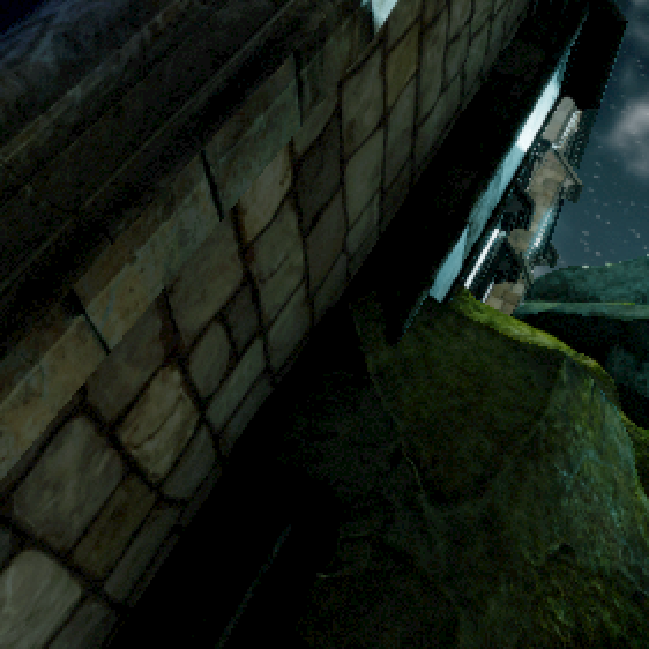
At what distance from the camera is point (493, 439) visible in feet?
10.7

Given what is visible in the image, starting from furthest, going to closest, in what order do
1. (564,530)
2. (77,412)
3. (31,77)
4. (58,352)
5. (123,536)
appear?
(564,530)
(123,536)
(77,412)
(58,352)
(31,77)

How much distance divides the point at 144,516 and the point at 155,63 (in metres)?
1.60

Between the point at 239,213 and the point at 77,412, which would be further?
the point at 239,213

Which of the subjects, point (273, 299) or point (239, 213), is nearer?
point (239, 213)

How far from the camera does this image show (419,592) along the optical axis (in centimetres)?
268

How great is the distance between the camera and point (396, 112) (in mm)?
3174

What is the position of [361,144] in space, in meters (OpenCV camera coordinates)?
(0.16, -0.75, 3.00)

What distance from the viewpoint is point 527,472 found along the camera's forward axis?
10.5 ft

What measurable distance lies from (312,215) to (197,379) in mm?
771

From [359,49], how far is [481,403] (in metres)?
1.74

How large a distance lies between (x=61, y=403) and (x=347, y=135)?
1551mm

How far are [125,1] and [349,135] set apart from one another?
50.3 inches

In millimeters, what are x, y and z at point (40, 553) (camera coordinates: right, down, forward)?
(-755, 607, 2205)

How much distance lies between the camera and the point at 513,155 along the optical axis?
4.48 m

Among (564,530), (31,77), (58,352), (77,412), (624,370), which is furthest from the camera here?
(624,370)

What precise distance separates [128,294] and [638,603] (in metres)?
2.80

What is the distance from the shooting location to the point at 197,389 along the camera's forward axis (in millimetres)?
2631

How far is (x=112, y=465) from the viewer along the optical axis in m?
2.34

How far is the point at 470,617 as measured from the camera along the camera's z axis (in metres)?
2.65

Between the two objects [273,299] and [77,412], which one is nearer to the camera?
[77,412]

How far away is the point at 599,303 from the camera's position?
1460cm

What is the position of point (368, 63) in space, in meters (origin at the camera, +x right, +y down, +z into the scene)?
(0.17, -0.98, 2.68)
